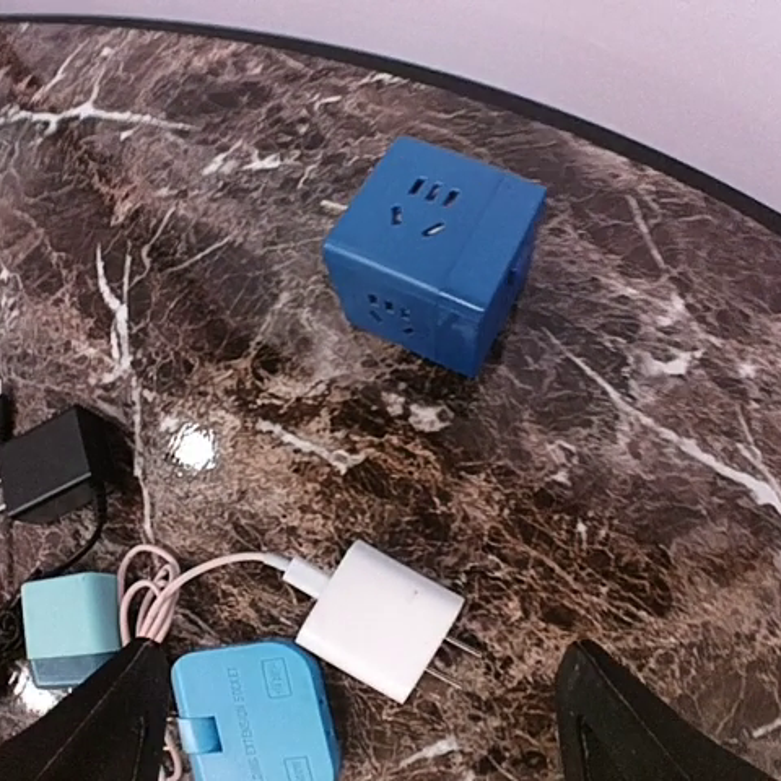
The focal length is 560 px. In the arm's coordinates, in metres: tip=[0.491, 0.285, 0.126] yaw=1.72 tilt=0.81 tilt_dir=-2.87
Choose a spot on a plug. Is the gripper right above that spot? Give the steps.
Plug: at (379, 622)
Spot straight below the gripper: (395, 639)
Error right in the image ~ -0.004 m
Error up in the image ~ 0.006 m
Image right, in the arm's axes = (cos(yaw), sin(yaw)) = (cos(1.72), sin(1.72)) = (-0.149, 0.989)
Image up, in the arm's axes = (-sin(yaw), cos(yaw)) = (-0.989, -0.149)
Move = error right * image right + error up * image up = -0.004 * (-0.149, 0.989) + 0.006 * (-0.989, -0.149) = (-0.005, -0.005) m
New position = tip + move = (0.491, 0.285) + (-0.005, -0.005) = (0.486, 0.280) m
Distance to move = sqrt((-0.005)**2 + (-0.005)**2) = 0.007 m
Lined up (within 0.02 m)? 0.007 < 0.02, so yes
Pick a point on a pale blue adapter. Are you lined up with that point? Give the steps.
Pale blue adapter: at (72, 622)
Spot straight below the gripper: (395, 639)
Error right in the image ~ -0.122 m
Error up in the image ~ -0.003 m
Image right, in the arm's axes = (cos(yaw), sin(yaw)) = (cos(1.72), sin(1.72)) = (-0.149, 0.989)
Image up, in the arm's axes = (-sin(yaw), cos(yaw)) = (-0.989, -0.149)
Move = error right * image right + error up * image up = -0.122 * (-0.149, 0.989) + (-0.003) * (-0.989, -0.149) = (0.021, -0.120) m
New position = tip + move = (0.491, 0.285) + (0.021, -0.120) = (0.512, 0.165) m
Distance to move = sqrt(0.021**2 + (-0.120)**2) = 0.122 m
Lined up (within 0.02 m)? 0.122 >= 0.02, so no
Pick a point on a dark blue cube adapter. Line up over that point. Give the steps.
Dark blue cube adapter: at (430, 248)
Spot straight below the gripper: (395, 639)
Error right in the image ~ 0.016 m
Error up in the image ~ 0.120 m
Image right, in the arm's axes = (cos(yaw), sin(yaw)) = (cos(1.72), sin(1.72)) = (-0.149, 0.989)
Image up, in the arm's axes = (-sin(yaw), cos(yaw)) = (-0.989, -0.149)
Move = error right * image right + error up * image up = 0.016 * (-0.149, 0.989) + 0.120 * (-0.989, -0.149) = (-0.121, -0.002) m
New position = tip + move = (0.491, 0.285) + (-0.121, -0.002) = (0.370, 0.283) m
Distance to move = sqrt((-0.121)**2 + (-0.002)**2) = 0.121 m
Already lined up (within 0.02 m)? 0.121 >= 0.02, so no
